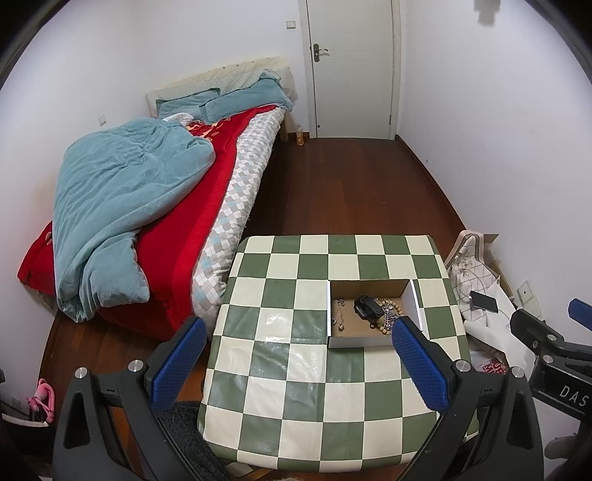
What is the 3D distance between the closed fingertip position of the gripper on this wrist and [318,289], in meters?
0.398

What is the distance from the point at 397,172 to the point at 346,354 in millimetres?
1680

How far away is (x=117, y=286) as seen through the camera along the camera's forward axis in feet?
1.439

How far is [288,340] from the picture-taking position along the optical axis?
0.443 m

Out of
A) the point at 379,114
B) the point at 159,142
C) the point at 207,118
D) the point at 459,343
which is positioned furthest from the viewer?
the point at 379,114

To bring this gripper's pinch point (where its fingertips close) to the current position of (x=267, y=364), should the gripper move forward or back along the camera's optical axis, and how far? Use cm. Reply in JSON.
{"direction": "forward", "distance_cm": 28.2}

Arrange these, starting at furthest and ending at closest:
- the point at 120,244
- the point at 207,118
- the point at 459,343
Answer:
the point at 207,118, the point at 120,244, the point at 459,343

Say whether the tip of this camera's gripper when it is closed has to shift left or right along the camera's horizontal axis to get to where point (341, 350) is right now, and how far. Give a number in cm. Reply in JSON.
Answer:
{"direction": "right", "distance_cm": 8.9}

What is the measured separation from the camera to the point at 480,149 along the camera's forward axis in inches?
32.99

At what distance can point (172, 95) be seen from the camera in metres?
1.703

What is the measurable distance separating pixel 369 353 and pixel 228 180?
76.3 centimetres

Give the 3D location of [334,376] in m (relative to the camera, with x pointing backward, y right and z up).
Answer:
(-0.386, 0.071, -0.240)

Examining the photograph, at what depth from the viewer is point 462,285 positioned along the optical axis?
0.727 meters

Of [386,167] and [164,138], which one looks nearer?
[164,138]

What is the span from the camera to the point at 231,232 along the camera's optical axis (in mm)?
686

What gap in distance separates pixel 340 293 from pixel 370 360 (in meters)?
0.157

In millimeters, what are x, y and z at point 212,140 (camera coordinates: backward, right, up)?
(-1195, -516, 675)

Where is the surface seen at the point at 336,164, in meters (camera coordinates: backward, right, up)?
(-1.794, 0.324, 0.731)

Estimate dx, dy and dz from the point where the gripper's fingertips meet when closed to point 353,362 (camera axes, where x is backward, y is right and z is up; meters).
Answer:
(-0.270, 0.111, -0.184)

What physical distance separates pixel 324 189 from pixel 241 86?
1338 mm

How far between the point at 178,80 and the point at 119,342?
94.55 inches

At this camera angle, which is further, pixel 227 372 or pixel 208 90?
pixel 208 90

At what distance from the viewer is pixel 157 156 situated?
0.758 m

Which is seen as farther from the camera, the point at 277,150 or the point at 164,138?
the point at 277,150

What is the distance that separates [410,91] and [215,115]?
1.741 meters

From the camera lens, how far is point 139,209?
580 mm

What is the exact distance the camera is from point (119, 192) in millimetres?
587
